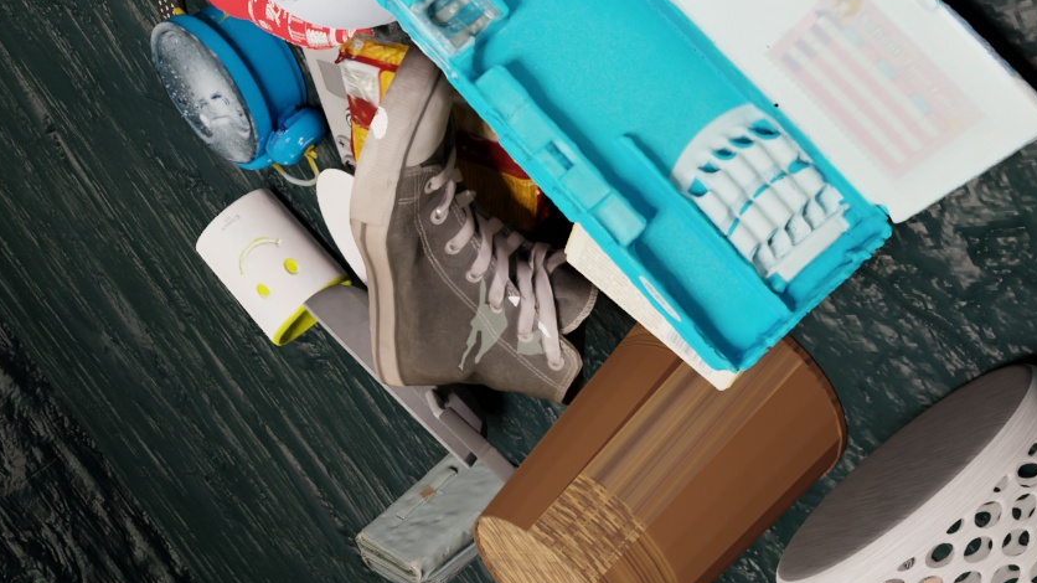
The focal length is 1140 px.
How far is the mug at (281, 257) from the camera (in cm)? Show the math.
Endpoints: (218, 214), (314, 322)
Physical size ≈ 12.0 cm
Apparent size = √((314 - 218)² + (322 - 214)²) = 144 px
Depth = focal length · physical size / apparent size = 1140 · 12.0 / 144 = 95.0 cm
